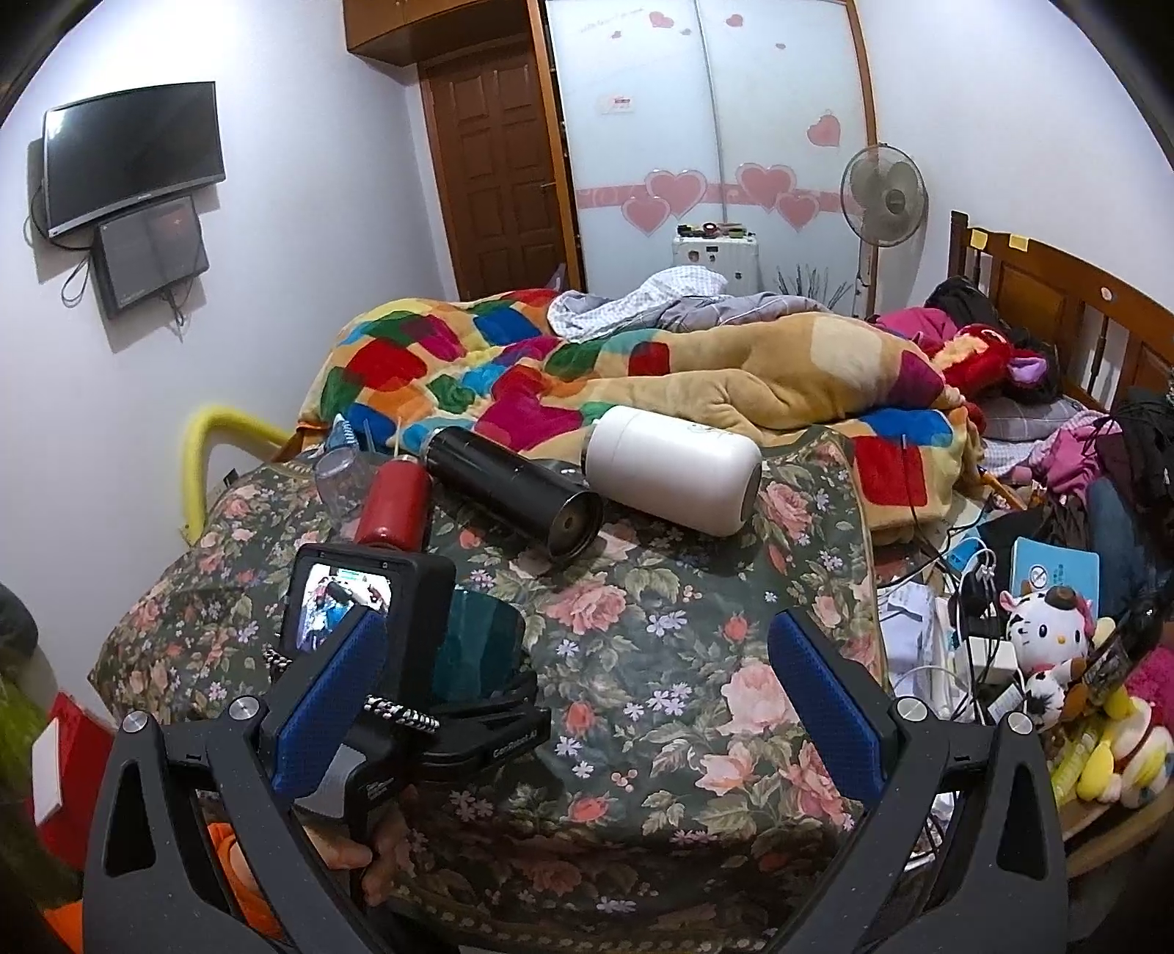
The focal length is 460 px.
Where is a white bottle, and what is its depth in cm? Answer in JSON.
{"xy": [682, 472], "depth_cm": 32.3}
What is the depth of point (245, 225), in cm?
111.4
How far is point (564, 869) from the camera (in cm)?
23.4
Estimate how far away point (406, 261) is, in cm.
226.7
